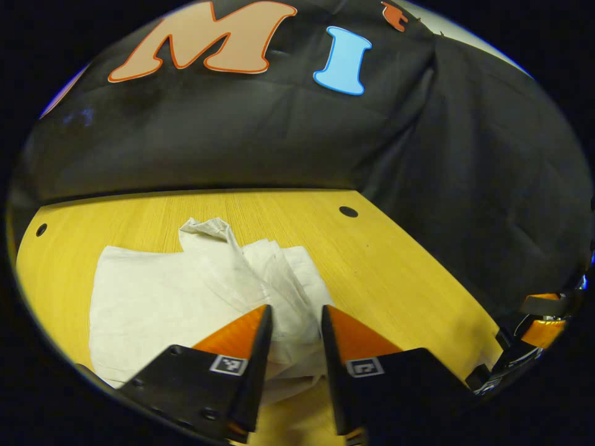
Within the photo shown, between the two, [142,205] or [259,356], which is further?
[142,205]

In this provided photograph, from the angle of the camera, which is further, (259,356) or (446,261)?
(446,261)

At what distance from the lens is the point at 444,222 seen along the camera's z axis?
1.984 ft

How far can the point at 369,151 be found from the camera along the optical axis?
59.1 centimetres

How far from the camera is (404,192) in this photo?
0.697 metres

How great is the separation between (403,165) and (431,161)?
4.71 inches

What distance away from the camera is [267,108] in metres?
0.381

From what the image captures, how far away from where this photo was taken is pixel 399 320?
0.901ft

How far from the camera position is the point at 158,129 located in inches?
11.87

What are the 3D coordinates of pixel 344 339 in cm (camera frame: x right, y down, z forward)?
(2.6, 7.3, 9.0)

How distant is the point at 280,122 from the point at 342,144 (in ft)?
0.681

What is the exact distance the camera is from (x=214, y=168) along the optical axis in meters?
0.438

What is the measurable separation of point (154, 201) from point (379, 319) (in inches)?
22.14

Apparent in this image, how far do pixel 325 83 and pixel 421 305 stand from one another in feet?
2.017

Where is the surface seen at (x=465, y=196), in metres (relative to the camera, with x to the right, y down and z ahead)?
(0.609, -0.113, 0.526)

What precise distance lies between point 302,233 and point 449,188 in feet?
1.920

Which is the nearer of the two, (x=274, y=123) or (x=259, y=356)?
(x=259, y=356)

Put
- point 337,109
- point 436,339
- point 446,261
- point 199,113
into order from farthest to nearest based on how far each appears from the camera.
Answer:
point 446,261 > point 337,109 > point 199,113 > point 436,339

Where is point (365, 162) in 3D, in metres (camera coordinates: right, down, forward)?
(0.230, -0.235, 0.620)

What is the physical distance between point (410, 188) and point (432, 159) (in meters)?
0.162

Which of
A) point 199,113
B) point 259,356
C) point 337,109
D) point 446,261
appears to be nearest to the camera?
point 259,356

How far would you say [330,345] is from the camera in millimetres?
89

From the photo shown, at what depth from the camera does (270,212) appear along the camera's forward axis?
467 mm
